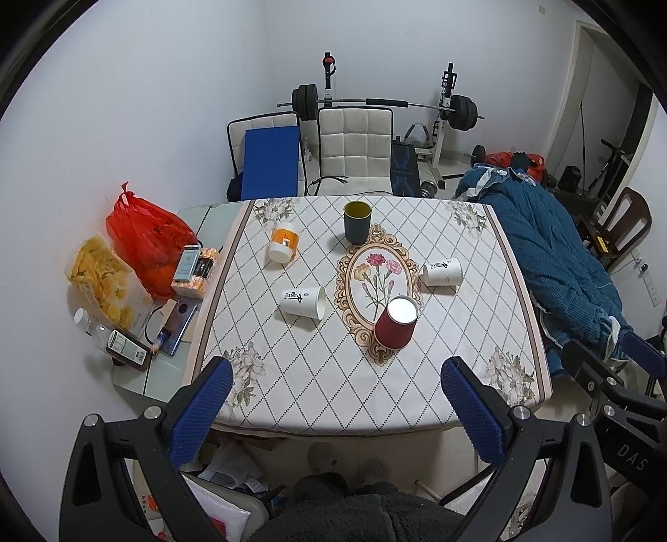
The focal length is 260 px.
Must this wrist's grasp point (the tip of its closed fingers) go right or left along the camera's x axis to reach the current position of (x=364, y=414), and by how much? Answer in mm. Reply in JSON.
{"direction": "right", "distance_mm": 59}

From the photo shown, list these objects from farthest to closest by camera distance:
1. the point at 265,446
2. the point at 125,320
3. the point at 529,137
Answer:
1. the point at 529,137
2. the point at 265,446
3. the point at 125,320

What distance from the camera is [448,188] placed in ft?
6.70

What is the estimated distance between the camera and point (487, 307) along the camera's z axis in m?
0.58

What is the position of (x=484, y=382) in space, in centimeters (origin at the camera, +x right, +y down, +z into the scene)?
(33.8, 22.6, 47.7)

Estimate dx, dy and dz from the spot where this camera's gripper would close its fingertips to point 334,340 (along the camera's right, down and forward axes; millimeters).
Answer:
(0, 92, 429)

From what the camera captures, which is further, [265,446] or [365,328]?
[265,446]

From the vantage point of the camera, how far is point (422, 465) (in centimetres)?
92.5

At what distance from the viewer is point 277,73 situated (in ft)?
5.38

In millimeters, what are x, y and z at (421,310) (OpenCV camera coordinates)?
(208, 66, 591)

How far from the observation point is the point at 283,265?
68.0 centimetres

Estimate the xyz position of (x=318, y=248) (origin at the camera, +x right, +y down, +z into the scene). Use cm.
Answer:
(-4.6, -9.7, 71.1)

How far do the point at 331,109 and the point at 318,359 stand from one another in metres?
1.23

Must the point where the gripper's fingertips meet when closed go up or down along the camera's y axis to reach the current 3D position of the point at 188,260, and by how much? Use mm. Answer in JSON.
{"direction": "up", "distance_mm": 97}

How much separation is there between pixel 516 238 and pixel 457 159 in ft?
5.14

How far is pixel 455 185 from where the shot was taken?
2.08 m

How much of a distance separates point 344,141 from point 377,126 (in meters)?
0.20

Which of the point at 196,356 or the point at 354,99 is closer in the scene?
the point at 196,356

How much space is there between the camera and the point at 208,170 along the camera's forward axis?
3.451 ft

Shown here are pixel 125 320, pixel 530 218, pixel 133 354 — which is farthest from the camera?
pixel 530 218

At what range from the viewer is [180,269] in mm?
604

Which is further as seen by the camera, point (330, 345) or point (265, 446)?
point (265, 446)

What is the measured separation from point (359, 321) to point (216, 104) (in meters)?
1.27

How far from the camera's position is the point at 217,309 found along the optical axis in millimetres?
611

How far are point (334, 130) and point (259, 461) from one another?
1.74m

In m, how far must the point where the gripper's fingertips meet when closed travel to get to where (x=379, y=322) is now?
0.41

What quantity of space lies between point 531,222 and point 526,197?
224 mm
